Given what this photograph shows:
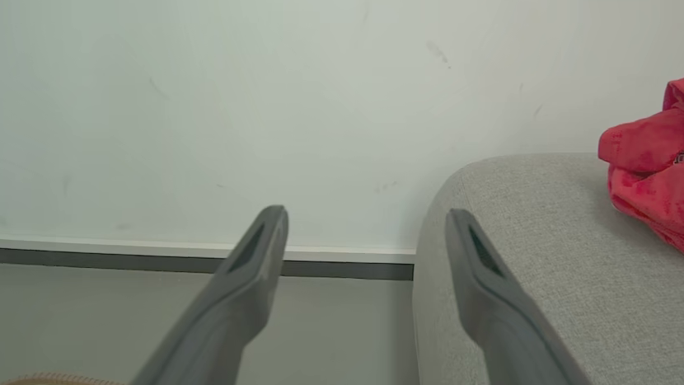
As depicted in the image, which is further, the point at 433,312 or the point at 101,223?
the point at 101,223

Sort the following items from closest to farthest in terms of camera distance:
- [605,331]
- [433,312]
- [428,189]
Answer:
[605,331] → [433,312] → [428,189]

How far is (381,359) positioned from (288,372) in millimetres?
142

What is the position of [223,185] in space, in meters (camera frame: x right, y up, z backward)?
(-0.204, 0.013, -0.711)

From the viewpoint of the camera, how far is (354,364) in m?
0.618

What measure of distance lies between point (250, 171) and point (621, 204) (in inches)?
21.39

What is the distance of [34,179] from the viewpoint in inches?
29.20

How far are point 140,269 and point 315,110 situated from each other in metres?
0.495

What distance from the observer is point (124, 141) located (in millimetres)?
686

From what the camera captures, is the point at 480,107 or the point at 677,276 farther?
the point at 480,107

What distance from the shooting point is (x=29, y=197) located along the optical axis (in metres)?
0.764

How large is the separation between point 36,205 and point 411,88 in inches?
28.13

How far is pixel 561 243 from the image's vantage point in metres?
0.319

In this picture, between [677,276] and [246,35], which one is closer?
[677,276]

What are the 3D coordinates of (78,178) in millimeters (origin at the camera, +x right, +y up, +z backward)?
(-462, 25, -733)

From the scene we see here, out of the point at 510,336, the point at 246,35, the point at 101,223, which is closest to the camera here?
the point at 510,336

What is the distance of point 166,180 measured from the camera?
717 millimetres

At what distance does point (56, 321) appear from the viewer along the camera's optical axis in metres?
0.718

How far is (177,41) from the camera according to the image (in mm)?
595

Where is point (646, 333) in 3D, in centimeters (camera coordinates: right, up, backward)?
(19.0, -8.9, -23.4)

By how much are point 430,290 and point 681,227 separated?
235 mm

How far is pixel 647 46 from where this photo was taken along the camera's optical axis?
1.710 feet

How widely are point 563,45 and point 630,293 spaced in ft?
1.329
